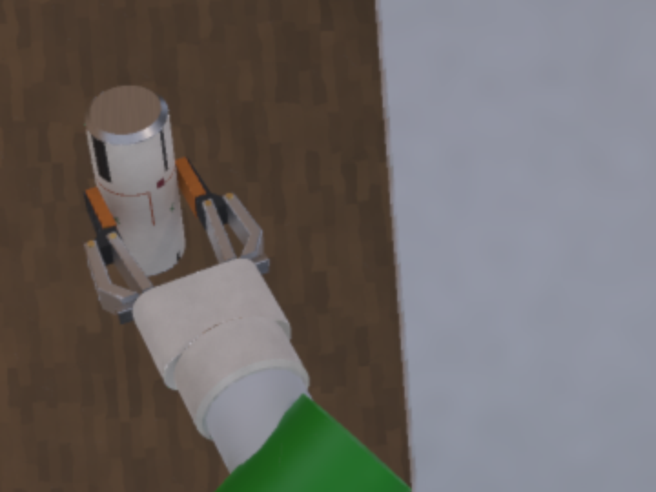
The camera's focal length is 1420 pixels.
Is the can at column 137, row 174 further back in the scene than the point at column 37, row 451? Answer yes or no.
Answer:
No.
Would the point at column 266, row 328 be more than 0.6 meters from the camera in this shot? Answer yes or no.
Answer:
Yes.
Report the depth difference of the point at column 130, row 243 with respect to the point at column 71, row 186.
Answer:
-0.77 meters.
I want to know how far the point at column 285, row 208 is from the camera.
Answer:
1.72 meters.
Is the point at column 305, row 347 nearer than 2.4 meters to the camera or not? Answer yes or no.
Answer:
Yes.
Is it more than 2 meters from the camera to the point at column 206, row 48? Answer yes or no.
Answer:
No.
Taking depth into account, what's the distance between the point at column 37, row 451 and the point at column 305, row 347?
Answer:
0.35 meters.
